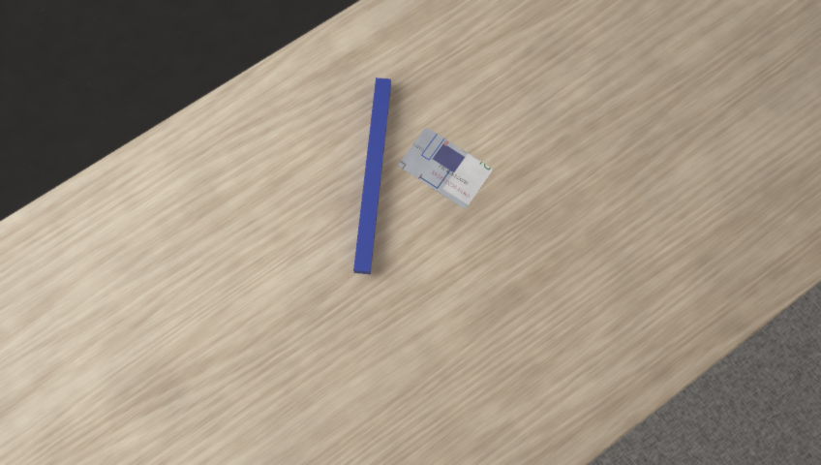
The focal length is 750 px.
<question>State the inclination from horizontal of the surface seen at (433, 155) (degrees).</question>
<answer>0</answer>
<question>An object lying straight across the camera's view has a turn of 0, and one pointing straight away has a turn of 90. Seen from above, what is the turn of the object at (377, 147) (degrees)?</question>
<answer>85</answer>
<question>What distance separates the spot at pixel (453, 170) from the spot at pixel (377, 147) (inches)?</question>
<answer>3</answer>
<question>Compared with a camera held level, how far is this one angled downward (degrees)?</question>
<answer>74</answer>
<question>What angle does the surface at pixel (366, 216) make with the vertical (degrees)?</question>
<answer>90</answer>
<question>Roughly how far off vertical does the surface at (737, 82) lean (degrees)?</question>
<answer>90</answer>
